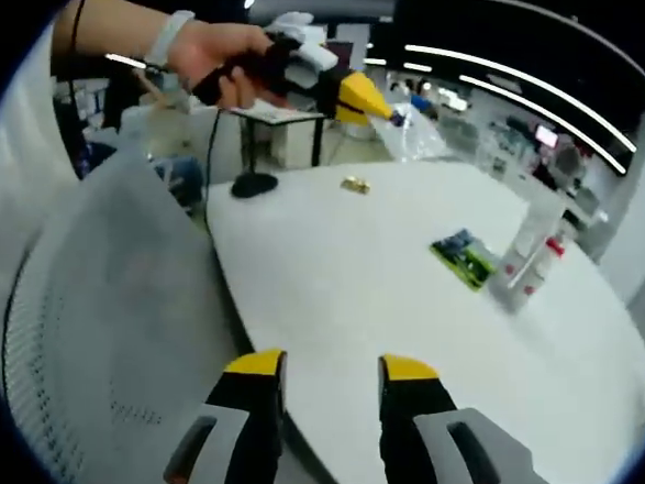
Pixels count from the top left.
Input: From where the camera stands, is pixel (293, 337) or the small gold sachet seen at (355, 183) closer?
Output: The nearer one is pixel (293, 337).
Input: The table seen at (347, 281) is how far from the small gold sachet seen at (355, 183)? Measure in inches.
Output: 11.5 in or so.
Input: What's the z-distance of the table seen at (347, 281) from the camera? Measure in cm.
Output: About 29.7 cm from the camera.
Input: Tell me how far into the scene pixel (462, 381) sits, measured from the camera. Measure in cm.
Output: Close to 19.2 cm.
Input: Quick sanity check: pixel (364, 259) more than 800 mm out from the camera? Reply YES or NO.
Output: NO
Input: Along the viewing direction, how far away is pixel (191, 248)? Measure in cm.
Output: I'd say 27.0 cm.
